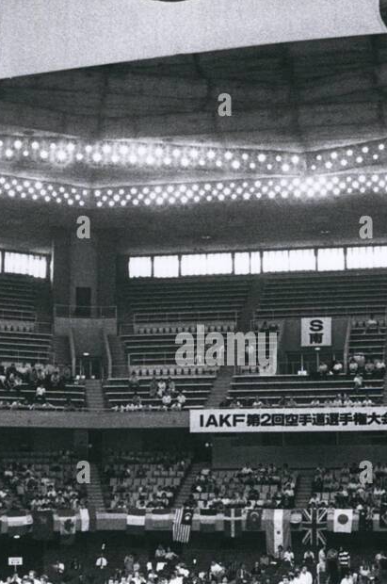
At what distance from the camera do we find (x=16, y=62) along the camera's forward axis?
11.6 m

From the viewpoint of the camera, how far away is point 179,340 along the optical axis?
31259 mm

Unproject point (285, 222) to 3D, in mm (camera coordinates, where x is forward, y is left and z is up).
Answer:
(34057, -3142, 2322)

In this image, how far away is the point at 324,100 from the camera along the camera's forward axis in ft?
98.1

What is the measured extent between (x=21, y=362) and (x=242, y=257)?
8622mm

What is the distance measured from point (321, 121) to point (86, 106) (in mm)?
7097

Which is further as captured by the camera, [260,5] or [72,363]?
[72,363]

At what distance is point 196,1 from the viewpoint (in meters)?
11.1

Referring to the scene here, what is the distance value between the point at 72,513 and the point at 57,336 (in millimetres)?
8844

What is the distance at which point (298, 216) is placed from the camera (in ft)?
110

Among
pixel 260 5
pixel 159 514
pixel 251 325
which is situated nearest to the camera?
pixel 260 5

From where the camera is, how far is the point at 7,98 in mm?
30272

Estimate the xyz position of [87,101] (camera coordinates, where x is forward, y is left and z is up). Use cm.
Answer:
(3025, 313, 559)

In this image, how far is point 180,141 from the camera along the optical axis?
3179cm

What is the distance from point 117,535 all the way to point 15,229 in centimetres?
1185

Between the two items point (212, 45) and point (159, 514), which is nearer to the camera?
point (212, 45)

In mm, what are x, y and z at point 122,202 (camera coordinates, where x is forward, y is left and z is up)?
(33099, 2303, 2876)

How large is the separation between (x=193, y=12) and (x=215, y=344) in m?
21.6

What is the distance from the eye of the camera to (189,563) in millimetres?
28490

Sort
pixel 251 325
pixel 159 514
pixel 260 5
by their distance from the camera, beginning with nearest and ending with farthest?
pixel 260 5 < pixel 159 514 < pixel 251 325

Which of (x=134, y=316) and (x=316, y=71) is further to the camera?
(x=134, y=316)

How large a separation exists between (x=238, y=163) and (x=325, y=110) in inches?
128

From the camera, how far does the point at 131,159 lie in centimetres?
3147
